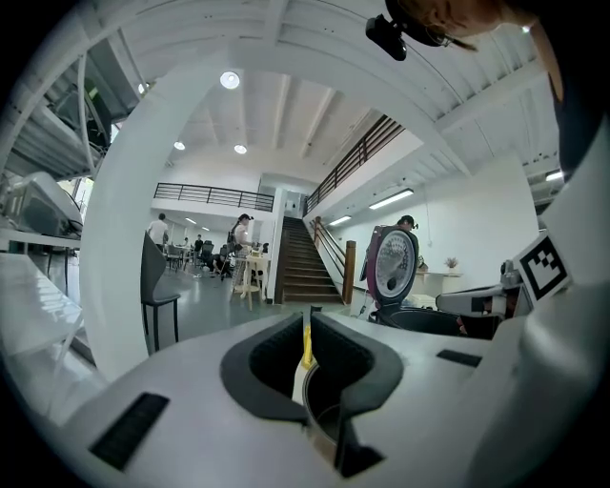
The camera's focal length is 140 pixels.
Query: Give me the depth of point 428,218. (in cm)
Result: 230.0 centimeters
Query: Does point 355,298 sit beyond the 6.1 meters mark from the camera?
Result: No
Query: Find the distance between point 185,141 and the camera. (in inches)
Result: 163.9 inches
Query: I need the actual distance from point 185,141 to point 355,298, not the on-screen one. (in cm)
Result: 824.9 centimeters
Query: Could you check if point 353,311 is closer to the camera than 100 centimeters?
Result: No
